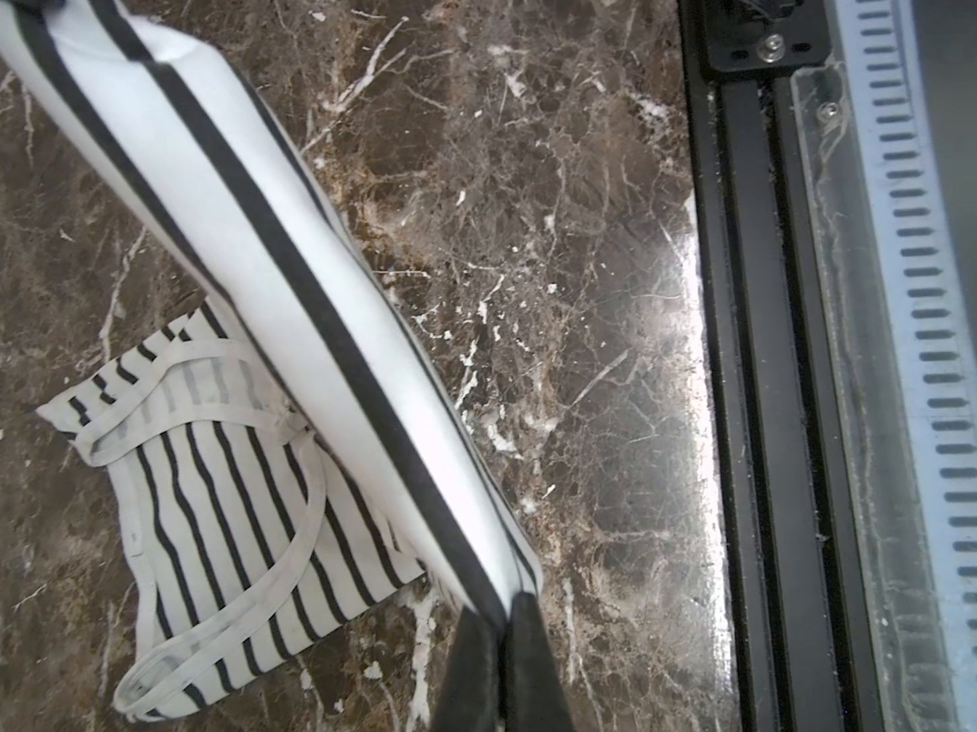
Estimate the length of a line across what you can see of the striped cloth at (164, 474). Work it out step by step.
Actual size ≈ 21.1 cm
Edges: (98, 371), (283, 660)
Size in pixels = √((283 − 98)² + (660 − 371)²) = 343 px
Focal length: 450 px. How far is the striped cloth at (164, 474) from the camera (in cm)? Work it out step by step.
Depth = focal length × actual size ÷ size in pixels = 450 × 21.1 ÷ 343 = 27.7 cm
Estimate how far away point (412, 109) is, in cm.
30.7
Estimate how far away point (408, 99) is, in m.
0.309
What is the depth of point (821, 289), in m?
0.250
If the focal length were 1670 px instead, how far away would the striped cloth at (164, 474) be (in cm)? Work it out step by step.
Depth = focal length × actual size ÷ size in pixels = 1670 × 21.1 ÷ 343 = 102.7 cm
